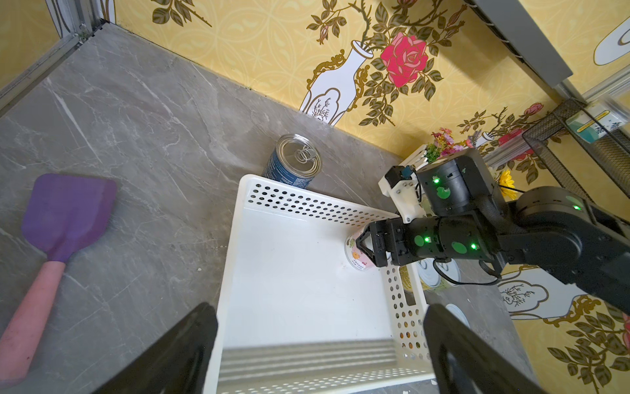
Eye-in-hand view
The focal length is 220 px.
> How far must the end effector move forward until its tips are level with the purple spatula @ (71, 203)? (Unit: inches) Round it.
7
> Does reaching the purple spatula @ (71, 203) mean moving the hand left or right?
left
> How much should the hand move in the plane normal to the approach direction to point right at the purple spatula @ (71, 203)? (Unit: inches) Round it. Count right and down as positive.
-12, 2
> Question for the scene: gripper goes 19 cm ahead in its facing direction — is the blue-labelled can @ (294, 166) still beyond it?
Yes.
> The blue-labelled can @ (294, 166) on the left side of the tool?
Yes.
